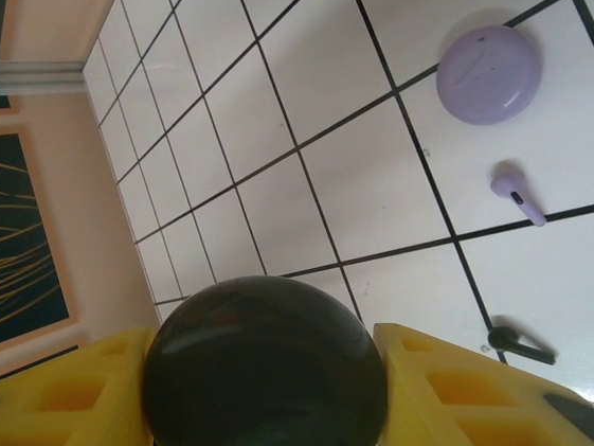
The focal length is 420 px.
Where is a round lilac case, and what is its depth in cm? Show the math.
Location: (489, 74)
Opposite edges: (468, 33), (510, 117)
Size in the image = sqrt((510 - 468)^2 + (117 - 33)^2) = 94 px
True size ≈ 4.8 cm
Distance = focal length * true size / size in the image = 420 * 4.8 / 94 = 21.4 cm
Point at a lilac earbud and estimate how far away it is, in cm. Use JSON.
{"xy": [507, 185], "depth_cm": 22.2}
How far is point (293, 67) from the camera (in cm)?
33.2
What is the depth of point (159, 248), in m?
0.598
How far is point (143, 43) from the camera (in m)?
0.512
